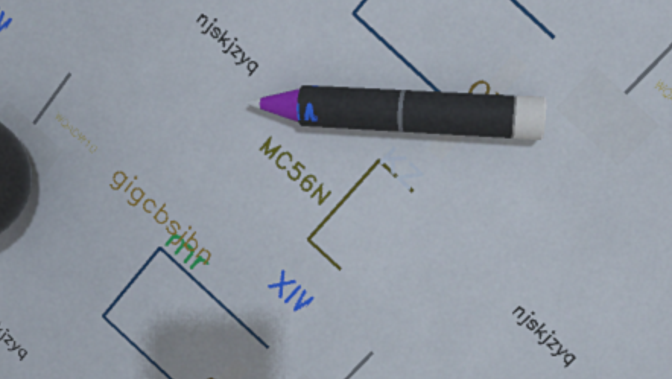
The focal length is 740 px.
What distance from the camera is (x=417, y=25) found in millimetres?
333

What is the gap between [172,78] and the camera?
1.195 ft

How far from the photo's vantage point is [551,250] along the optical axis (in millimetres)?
334

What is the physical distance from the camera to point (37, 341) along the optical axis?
40.6cm

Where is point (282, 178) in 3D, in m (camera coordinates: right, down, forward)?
(-0.026, -0.005, 0.359)

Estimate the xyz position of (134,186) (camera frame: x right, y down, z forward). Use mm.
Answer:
(-100, -1, 378)

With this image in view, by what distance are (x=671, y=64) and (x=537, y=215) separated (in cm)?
8.6

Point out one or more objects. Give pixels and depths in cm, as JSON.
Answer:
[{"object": "marker", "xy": [411, 111], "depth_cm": 32.1}]

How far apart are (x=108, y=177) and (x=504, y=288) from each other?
0.665ft

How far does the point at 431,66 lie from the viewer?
334 mm

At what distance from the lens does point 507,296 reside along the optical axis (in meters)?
0.342

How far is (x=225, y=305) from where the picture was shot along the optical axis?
37.6 centimetres

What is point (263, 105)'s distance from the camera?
34.2 cm
